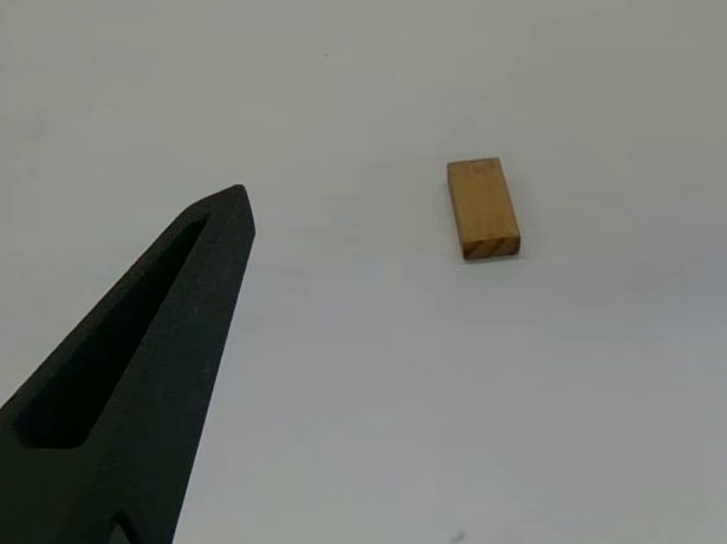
Tell me how wide the rectangular block at pixel (478, 182) is.
[A] 3.0 cm
[B] 5.5 cm
[C] 1.6 cm
[A]
What is the distance between the camera and the rectangular block at pixel (478, 182)?
[A] 41.0 cm
[B] 22.2 cm
[A]
